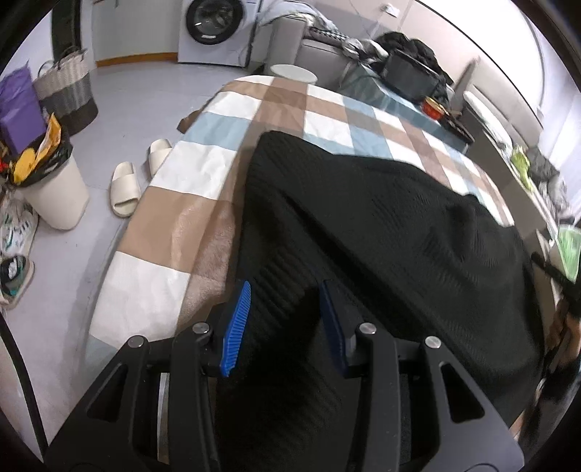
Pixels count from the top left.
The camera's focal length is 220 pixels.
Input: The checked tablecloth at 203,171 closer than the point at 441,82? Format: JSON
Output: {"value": true}
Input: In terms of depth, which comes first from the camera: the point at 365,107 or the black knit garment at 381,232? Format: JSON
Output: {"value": "black knit garment at 381,232"}
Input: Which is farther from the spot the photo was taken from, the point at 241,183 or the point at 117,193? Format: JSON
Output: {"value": "point at 117,193"}
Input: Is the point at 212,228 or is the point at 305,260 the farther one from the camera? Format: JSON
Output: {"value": "point at 212,228"}
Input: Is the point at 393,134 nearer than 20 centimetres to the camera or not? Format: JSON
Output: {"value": false}
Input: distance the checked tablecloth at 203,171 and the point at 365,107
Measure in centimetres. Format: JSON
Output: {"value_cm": 38.2}
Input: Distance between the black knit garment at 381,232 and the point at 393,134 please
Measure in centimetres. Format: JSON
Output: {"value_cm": 28.5}
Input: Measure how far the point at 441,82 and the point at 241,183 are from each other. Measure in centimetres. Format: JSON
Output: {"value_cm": 187.8}
